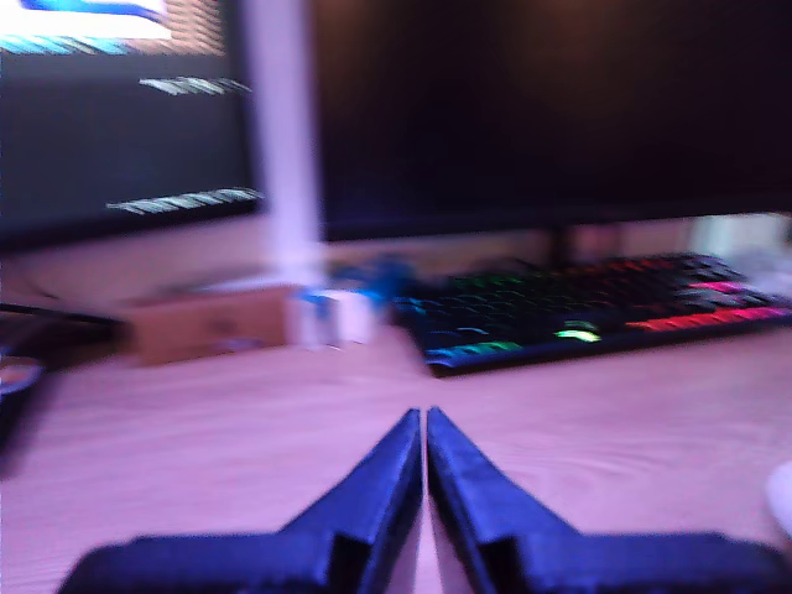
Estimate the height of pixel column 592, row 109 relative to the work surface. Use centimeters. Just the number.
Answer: 20
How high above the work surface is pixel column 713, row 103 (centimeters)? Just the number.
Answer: 20
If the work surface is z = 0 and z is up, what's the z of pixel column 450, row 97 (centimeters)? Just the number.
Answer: 21
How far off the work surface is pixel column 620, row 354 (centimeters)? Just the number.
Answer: 0
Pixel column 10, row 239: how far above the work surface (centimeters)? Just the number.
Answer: 13
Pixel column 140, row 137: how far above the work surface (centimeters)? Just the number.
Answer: 19
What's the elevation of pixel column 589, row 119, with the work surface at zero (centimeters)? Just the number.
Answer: 19
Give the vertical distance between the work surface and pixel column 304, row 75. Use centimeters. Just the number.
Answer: 23
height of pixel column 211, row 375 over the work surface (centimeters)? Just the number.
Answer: 0
